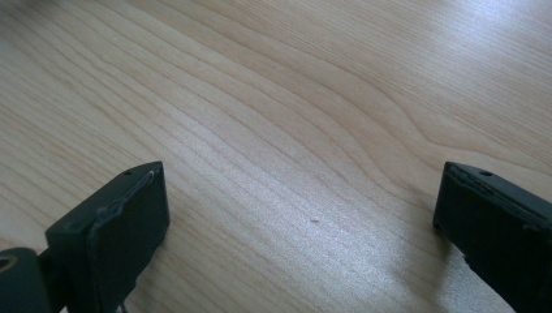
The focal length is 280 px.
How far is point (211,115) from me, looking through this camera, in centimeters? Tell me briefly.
Point (211,115) has a depth from the camera of 11.9 cm.
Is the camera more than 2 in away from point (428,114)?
yes
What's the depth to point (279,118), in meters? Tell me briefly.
From the lens, point (279,118) is about 0.118 m away.
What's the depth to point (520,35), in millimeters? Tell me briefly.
From the viewpoint of this photo, point (520,35) is 139 mm away.
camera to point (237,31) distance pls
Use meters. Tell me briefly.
In camera coordinates, point (237,31) has a depth of 0.141 m.
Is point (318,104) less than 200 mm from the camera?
yes
